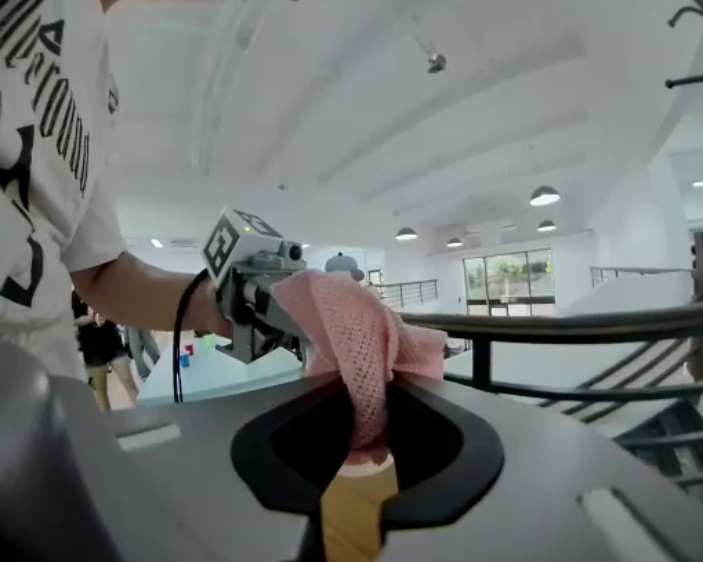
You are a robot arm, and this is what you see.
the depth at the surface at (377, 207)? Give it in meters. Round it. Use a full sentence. Looking through the camera, the surface at (377, 207) is about 5.85 meters away.
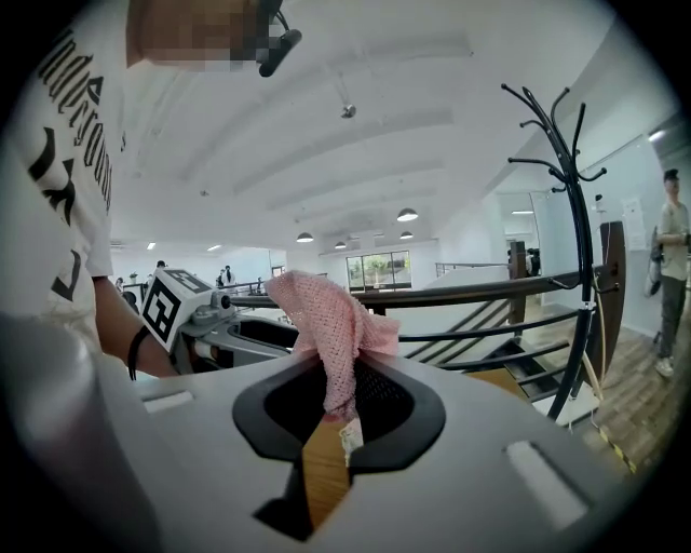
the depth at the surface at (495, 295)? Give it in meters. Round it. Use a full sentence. Looking through the camera, the surface at (495, 295) is about 0.58 meters away.
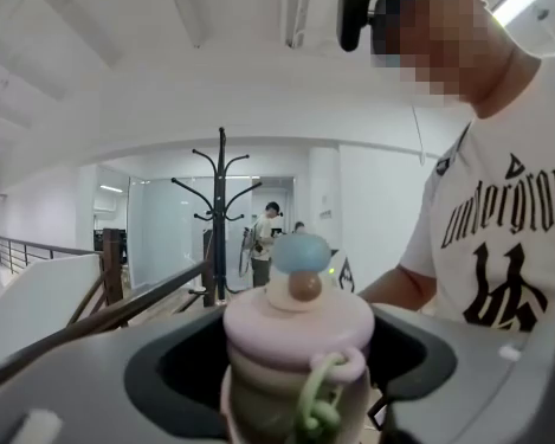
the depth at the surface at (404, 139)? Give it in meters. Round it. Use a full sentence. Looking through the camera, the surface at (404, 139) is about 1.61 meters away.
